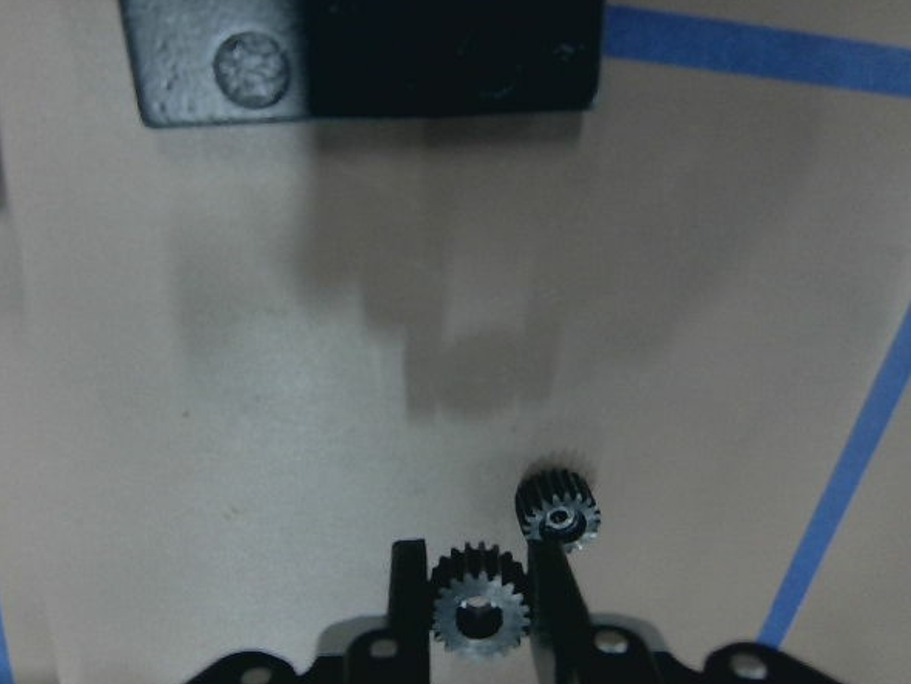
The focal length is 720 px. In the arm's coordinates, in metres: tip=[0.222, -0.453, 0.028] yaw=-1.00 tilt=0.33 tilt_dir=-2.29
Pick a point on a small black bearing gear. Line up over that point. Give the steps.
Small black bearing gear: at (477, 618)
Spot straight below the gripper: (476, 583)
Error right in the picture ≈ -0.002 m
Error up in the picture ≈ 0.001 m
Picture right, in the arm's axes = (cos(yaw), sin(yaw)) = (cos(-1.00), sin(-1.00)) = (0.540, -0.841)
Picture up, in the arm's axes = (-sin(yaw), cos(yaw)) = (0.841, 0.540)
Move = error right × picture right + error up × picture up = -0.002 × (0.540, -0.841) + 0.001 × (0.841, 0.540) = (0.000, 0.002) m
Goal = tip + move = (0.222, -0.453) + (0.000, 0.002) = (0.222, -0.451) m
Distance to move = √(0.000² + 0.002²) = 0.002 m
Lined up to begin with (within 0.02 m)? 0.002 < 0.02, so yes
